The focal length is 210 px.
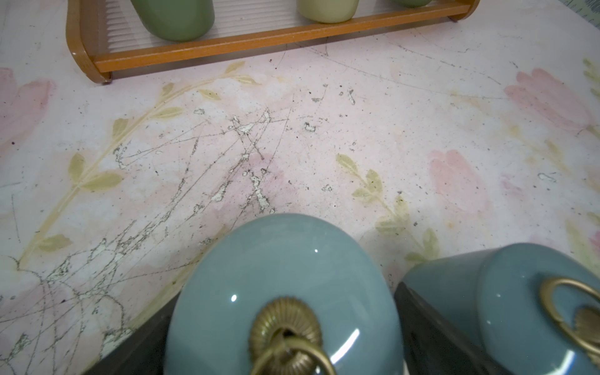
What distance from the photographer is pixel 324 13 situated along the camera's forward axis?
243mm

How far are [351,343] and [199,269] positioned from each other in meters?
0.055

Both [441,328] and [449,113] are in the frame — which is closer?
[441,328]

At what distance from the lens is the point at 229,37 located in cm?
22.4

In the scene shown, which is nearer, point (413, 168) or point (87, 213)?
point (87, 213)

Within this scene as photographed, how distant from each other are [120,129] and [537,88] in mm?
497

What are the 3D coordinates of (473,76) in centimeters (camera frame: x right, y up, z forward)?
(23.4, 13.0, 27.7)

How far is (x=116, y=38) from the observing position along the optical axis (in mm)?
236

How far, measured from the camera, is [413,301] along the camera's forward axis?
8.4 centimetres

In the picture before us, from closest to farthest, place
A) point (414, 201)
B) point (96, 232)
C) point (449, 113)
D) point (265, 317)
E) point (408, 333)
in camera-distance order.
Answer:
point (265, 317) < point (408, 333) < point (96, 232) < point (414, 201) < point (449, 113)

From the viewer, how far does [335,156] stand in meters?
0.205

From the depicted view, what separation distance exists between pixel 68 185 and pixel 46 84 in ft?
0.382

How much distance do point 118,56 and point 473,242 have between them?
1.168 ft

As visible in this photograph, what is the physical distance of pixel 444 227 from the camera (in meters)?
0.185

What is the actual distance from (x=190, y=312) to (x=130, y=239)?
0.126 metres

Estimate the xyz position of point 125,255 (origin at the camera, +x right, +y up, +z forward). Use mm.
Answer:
(-123, -49, 152)

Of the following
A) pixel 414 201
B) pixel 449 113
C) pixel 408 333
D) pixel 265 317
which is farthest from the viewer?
pixel 449 113

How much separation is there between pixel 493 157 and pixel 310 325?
0.269 meters

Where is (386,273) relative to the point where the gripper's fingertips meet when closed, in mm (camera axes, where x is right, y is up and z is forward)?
(70, -16, 70)

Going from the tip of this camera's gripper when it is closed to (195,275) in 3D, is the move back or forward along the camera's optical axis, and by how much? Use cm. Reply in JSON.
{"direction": "back", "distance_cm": 2.2}

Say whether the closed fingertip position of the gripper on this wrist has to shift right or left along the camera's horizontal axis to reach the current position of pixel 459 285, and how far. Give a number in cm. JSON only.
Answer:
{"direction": "right", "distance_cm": 8.1}

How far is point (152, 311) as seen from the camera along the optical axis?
0.140 m

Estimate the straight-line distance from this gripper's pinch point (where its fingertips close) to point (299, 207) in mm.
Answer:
90

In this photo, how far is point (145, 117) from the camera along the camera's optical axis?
20.1 centimetres

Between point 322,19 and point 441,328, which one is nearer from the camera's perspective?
point 441,328

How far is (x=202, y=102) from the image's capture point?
21.5cm

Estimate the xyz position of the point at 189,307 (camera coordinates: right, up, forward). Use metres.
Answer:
(-0.035, -0.038, 0.068)
